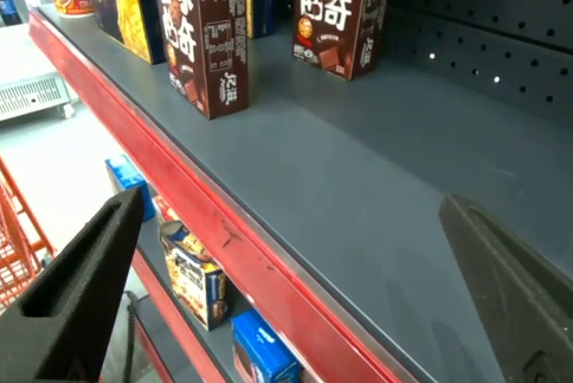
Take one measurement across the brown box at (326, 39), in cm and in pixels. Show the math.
Physical span ≈ 9.7 cm
Opposite edges: (294, 39), (380, 39)
Span in pixels = 380 - 294 = 86 px
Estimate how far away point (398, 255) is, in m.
0.247
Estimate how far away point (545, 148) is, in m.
0.333
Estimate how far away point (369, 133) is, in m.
0.348
